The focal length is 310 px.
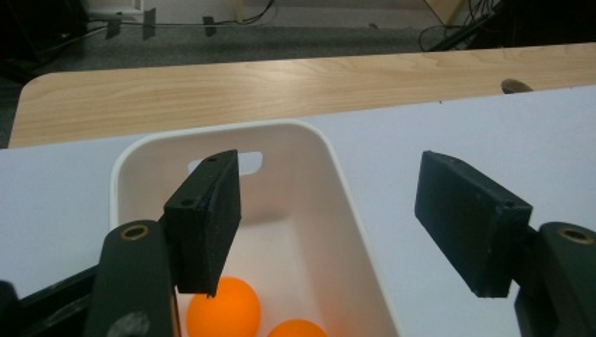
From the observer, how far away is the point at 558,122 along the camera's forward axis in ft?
1.118

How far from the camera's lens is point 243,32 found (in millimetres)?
1447

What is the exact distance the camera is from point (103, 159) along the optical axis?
0.235 m

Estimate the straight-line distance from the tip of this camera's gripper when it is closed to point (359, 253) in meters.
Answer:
0.040

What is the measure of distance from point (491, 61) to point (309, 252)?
0.401 metres

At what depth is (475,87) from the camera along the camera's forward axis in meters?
0.387

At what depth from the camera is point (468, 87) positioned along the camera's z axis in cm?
38.5

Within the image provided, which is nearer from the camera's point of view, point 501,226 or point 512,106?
point 501,226

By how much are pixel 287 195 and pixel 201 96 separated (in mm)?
166

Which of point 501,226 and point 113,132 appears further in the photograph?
point 113,132

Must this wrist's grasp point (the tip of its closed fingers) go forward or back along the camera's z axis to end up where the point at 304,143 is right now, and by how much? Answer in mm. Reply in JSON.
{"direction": "forward", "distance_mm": 49}

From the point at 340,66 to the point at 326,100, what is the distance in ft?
0.201

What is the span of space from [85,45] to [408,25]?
159.9cm

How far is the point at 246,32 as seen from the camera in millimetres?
1450

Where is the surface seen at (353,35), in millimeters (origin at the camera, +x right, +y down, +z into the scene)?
(293, -680, 1561)

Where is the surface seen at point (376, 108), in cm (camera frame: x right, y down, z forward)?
(8.1, -6.0, 30.9)

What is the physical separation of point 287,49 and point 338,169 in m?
1.403

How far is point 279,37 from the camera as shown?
146.8 cm

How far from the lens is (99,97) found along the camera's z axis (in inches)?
11.40

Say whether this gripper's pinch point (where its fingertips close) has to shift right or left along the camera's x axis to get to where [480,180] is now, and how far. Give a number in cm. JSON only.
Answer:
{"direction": "right", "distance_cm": 3.9}

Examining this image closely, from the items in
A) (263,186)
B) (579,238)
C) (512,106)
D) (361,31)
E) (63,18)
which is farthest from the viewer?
(361,31)

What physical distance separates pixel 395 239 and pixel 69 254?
0.752 ft

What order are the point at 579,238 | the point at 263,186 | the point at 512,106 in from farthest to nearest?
the point at 512,106 > the point at 263,186 > the point at 579,238

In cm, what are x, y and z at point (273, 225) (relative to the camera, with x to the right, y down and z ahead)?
(-1.7, 4.2, 22.3)

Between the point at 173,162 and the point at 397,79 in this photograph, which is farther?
the point at 397,79

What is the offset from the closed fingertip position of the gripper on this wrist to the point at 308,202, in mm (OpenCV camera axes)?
(-3, 15, 74)

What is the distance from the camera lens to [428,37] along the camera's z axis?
165.7cm
